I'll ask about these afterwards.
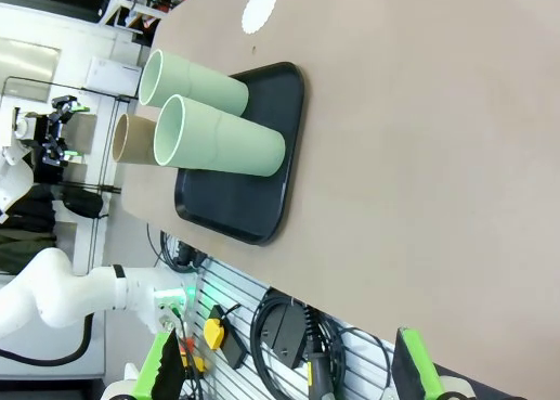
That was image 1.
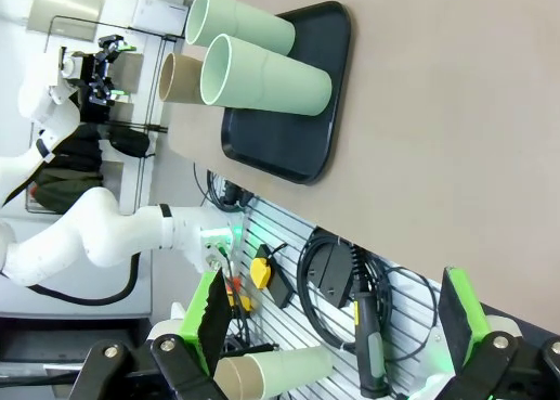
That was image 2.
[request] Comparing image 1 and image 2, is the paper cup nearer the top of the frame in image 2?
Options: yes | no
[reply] yes
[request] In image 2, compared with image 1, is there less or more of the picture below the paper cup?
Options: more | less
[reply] more
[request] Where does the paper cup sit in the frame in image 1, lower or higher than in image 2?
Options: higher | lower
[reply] lower
